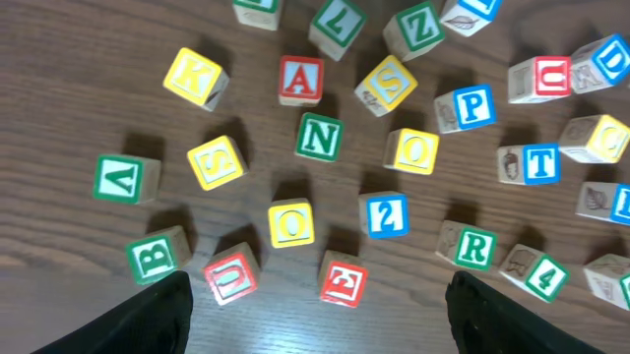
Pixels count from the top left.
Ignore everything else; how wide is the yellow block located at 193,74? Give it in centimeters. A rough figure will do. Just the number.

3

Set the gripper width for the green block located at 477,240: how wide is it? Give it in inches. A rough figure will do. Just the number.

1

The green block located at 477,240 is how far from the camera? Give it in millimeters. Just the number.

241

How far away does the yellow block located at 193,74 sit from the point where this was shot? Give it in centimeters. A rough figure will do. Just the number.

22

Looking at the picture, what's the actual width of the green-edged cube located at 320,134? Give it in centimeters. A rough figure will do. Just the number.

3

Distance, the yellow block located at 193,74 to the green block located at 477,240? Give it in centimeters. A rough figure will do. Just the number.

24

